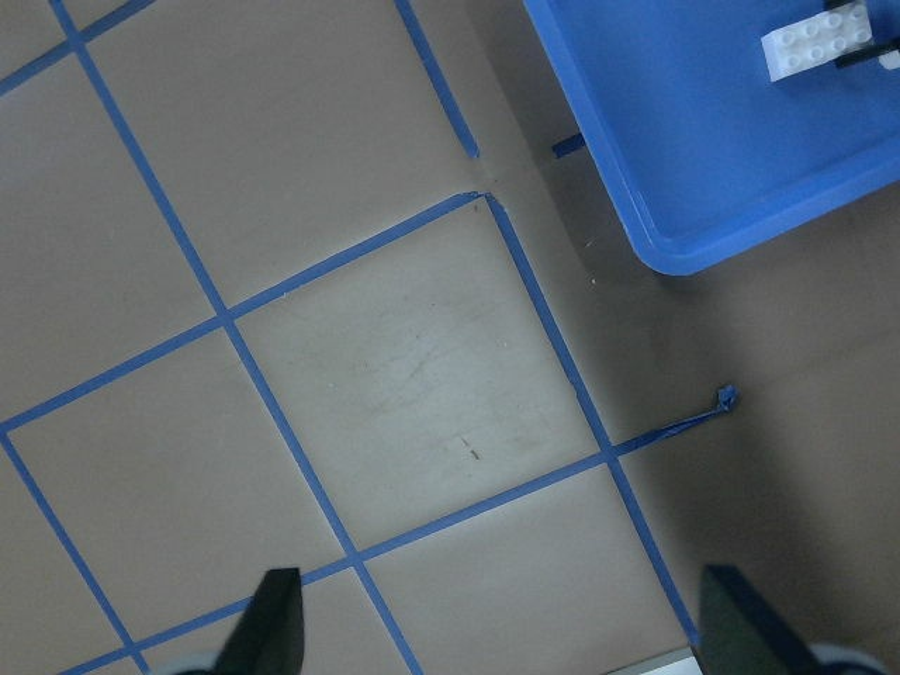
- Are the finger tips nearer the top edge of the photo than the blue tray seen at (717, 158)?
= no
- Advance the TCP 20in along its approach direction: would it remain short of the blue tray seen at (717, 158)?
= no
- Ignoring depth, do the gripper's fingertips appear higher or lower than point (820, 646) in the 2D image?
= higher
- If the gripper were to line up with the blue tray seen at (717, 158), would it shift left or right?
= right
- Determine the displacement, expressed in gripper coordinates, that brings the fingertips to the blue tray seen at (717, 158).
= 7.3in right; 6.2in up; 13.5in forward
